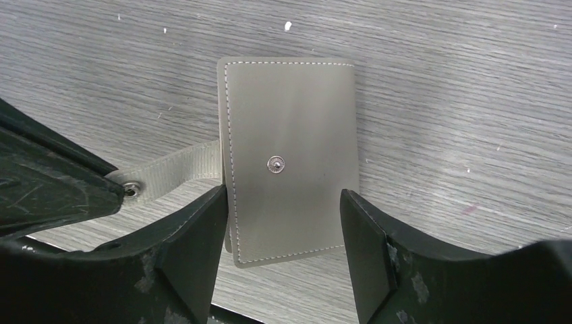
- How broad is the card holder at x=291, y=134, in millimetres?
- It measures about 73mm.
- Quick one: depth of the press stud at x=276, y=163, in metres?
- 0.146m.
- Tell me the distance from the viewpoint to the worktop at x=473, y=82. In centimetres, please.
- 16.0cm, roughly.
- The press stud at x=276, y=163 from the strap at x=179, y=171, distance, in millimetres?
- Estimated: 47mm.
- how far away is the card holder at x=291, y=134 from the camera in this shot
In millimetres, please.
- The depth is 147mm.
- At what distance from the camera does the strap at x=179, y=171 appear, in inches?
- Looks like 5.5in.
